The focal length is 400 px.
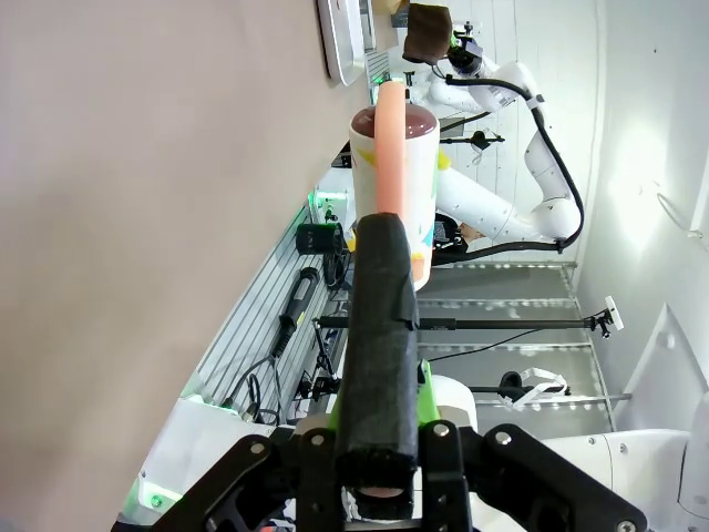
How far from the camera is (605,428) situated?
2911 mm

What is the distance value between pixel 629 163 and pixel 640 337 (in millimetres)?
1525

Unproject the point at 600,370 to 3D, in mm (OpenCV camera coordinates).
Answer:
(2341, 827, 3388)

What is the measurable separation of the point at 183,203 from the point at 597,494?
34.2cm

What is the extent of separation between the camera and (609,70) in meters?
2.929

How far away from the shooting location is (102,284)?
8.98 inches

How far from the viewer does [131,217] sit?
10.00 inches

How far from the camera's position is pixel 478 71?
92.1 centimetres

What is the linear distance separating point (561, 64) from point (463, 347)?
2965mm

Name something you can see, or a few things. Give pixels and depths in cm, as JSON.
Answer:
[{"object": "table", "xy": [134, 222], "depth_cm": 25.8}]

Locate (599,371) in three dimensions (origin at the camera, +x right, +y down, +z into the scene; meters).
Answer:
(2.295, 0.826, 3.341)

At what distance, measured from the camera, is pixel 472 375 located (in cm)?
355.8

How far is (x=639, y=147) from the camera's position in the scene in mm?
2658

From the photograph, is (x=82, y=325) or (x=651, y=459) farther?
(x=651, y=459)

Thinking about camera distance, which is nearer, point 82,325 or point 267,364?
point 82,325

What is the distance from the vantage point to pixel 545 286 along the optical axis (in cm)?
434.6

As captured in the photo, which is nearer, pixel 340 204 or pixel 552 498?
pixel 552 498

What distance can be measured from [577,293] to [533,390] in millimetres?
3331
